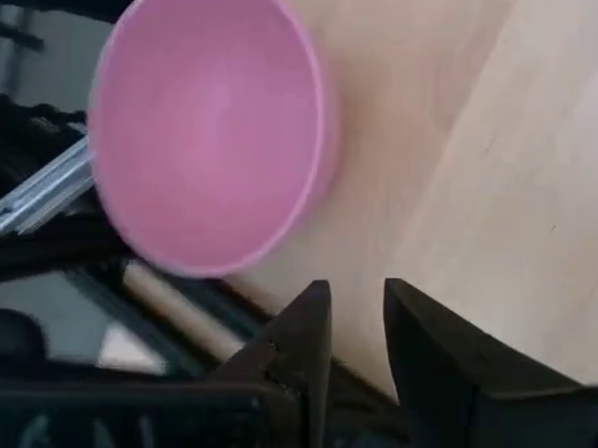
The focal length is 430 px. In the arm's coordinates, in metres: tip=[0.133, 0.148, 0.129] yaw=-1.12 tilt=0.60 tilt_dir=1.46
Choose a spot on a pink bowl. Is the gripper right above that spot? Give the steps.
Pink bowl: pixel (212, 121)
Going straight down, the gripper lands at: (462, 246)
Error right in the picture ≈ -0.146 m
Error up in the picture ≈ 0.073 m
Picture right, in the arm's axes = (cos(yaw), sin(yaw)) = (cos(-1.12), sin(-1.12)) = (0.436, -0.900)
Picture up, in the arm's axes = (-sin(yaw), cos(yaw)) = (0.900, 0.436)
Move = error right * picture right + error up * picture up = -0.146 * (0.436, -0.900) + 0.073 * (0.900, 0.436) = (0.002, 0.163) m
Target = tip + move = (0.133, 0.148) + (0.002, 0.163) = (0.135, 0.311) m
Distance to move = sqrt(0.002^2 + 0.163^2) = 0.163 m
Lined up (within 0.02 m)? 0.163 >= 0.02, so no
